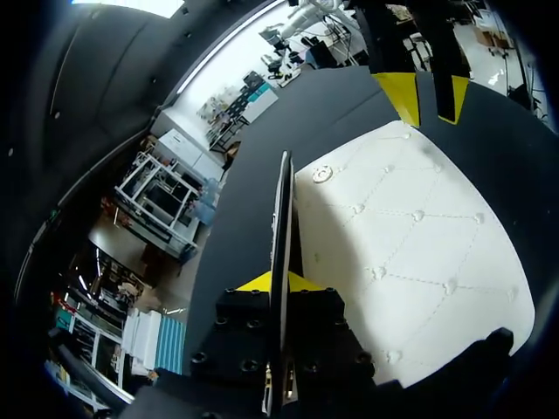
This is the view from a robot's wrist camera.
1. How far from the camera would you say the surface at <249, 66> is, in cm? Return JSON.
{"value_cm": 405.2}
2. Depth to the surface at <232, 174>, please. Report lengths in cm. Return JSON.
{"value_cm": 71.4}
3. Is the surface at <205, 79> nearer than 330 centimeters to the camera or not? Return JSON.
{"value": false}
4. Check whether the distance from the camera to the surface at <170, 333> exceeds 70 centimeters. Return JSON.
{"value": true}
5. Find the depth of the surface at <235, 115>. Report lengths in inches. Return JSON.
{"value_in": 184.5}
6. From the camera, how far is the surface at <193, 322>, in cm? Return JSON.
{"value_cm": 29.6}
